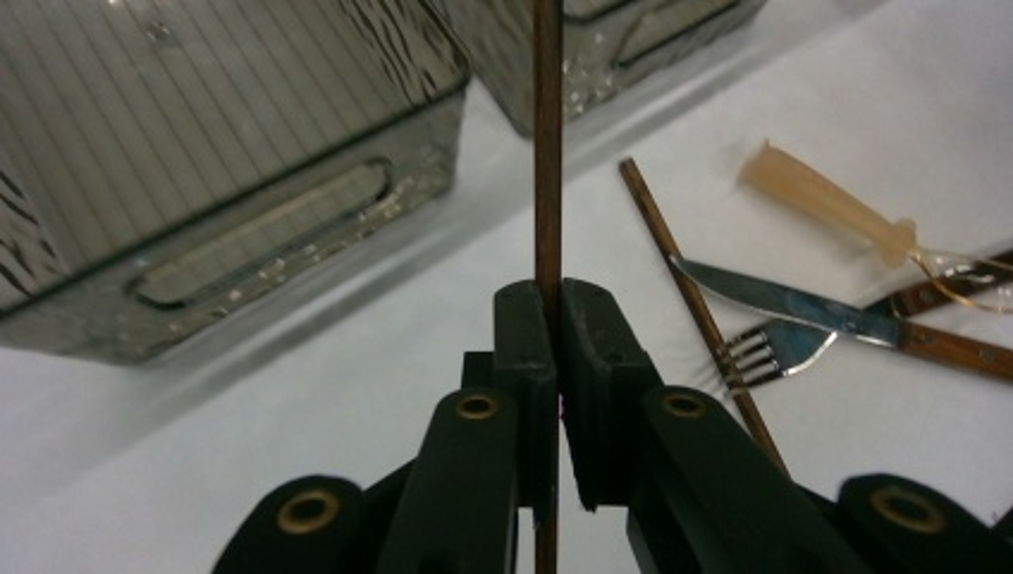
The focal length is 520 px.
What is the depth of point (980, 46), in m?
0.283
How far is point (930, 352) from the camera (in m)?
0.226
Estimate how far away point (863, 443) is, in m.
0.221
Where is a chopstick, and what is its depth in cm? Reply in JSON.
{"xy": [627, 166], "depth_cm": 23.8}
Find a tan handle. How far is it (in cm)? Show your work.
Position in the image: (775, 173)
Endpoints: (753, 158), (910, 250)
Size in the image = √((910 - 753)² + (250 - 158)²) = 182 px
Real size ≈ 7.9 cm
Depth = focal length · real size / size in the image = 520 · 7.9 / 182 = 22.6 cm
